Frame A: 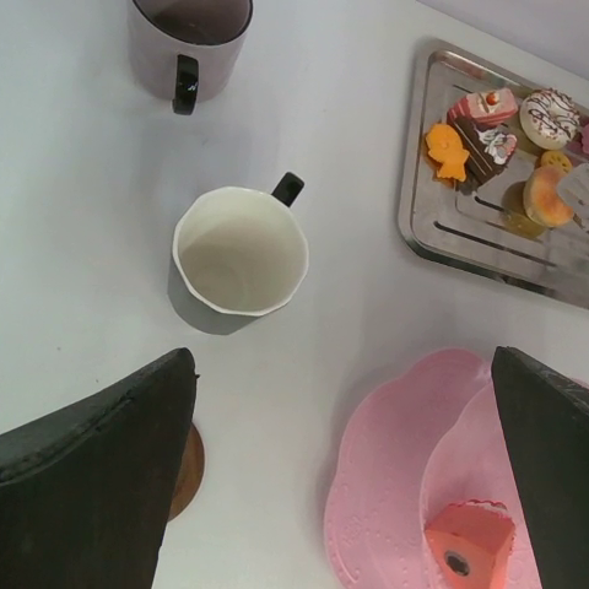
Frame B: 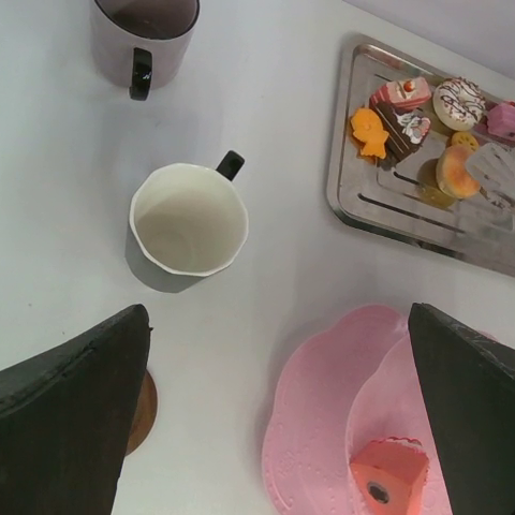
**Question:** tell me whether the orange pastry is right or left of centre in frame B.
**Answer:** Right.

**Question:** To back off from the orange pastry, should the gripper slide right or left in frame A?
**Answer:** Left.

